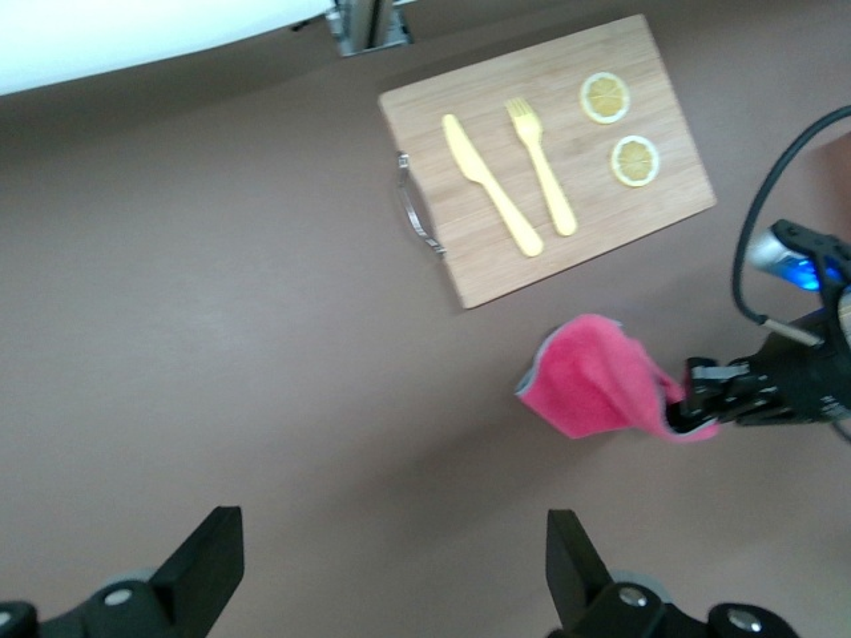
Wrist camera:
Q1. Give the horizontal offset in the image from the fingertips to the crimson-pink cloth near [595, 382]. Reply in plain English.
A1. 17.5 cm to the right.

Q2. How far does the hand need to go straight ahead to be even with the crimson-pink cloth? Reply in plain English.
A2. Estimated 35.0 cm.

